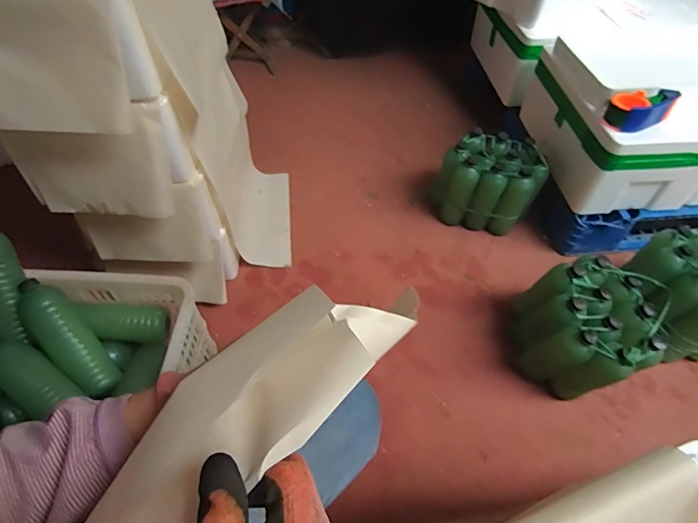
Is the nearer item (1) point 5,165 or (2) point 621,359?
(2) point 621,359

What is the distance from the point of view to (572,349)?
0.826m

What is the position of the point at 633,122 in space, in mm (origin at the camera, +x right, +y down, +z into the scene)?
(631, -308, 945)

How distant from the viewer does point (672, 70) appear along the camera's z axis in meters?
1.093

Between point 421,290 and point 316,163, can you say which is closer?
point 421,290

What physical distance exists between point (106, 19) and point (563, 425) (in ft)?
3.642

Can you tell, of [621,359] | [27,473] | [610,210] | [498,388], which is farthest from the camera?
[610,210]

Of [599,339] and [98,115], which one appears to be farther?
[599,339]

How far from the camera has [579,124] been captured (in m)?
1.067

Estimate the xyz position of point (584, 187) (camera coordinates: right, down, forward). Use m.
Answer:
(0.584, -0.183, 1.053)

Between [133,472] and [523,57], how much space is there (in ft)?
4.630

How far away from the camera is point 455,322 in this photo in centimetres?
105.9

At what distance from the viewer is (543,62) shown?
120.9cm

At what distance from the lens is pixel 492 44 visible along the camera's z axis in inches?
58.00

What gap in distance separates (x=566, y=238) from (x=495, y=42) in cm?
75.4

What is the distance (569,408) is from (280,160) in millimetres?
1142

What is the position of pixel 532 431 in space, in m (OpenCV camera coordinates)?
(0.394, 0.367, 0.916)

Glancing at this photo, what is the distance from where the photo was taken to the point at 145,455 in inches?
10.67

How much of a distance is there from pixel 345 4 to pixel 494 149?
1000 millimetres

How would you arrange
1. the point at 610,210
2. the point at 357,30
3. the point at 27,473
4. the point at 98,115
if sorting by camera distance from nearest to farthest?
the point at 27,473, the point at 98,115, the point at 610,210, the point at 357,30

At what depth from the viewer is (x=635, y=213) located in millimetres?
1099

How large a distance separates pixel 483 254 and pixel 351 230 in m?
0.386

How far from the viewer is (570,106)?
3.613ft
